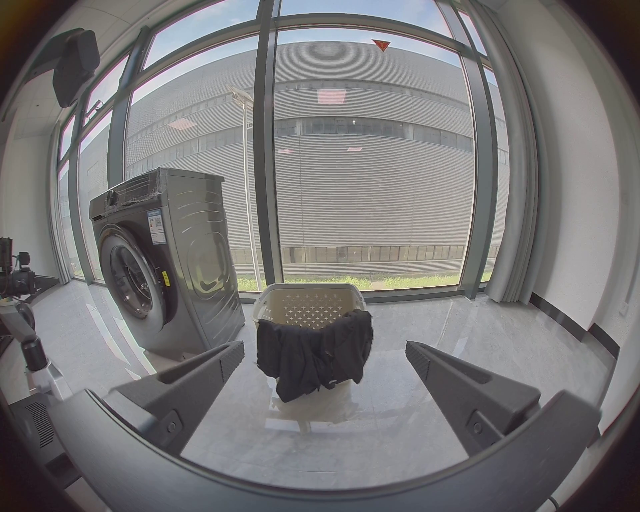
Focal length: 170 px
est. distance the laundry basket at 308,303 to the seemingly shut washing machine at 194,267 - 19 inches
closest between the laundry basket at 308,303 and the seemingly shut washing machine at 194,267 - the seemingly shut washing machine
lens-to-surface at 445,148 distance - 34 inches
